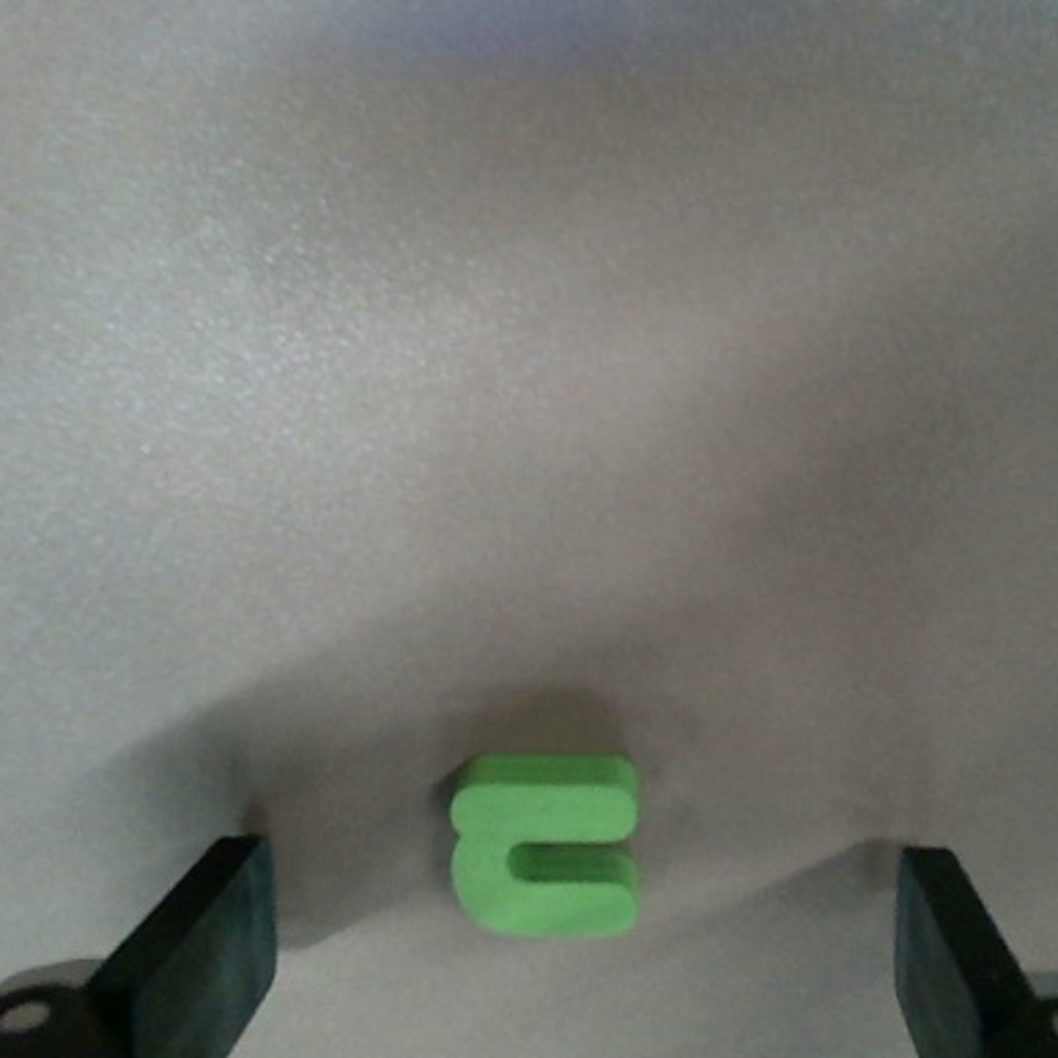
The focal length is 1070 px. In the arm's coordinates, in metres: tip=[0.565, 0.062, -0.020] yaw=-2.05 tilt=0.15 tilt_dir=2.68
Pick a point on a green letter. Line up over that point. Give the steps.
Green letter: at (546, 845)
Where the gripper would land: (586, 898)
Gap right in the image ≈ -0.004 m
Gap up in the image ≈ 0.018 m
Image right, in the arm's axes = (cos(yaw), sin(yaw)) = (cos(-2.05), sin(-2.05)) = (-0.461, -0.887)
Image up, in the arm's axes = (-sin(yaw), cos(yaw)) = (0.887, -0.461)
Move = gap right × image right + gap up × image up = -0.004 × (-0.461, -0.887) + 0.018 × (0.887, -0.461) = (0.018, -0.005) m
New position = tip + move = (0.565, 0.062) + (0.018, -0.005) = (0.583, 0.057) m
Length of the move = √(0.018² + (-0.005)²) = 0.019 m
Lined up to begin with (within 0.02 m)? 0.019 < 0.02, so yes
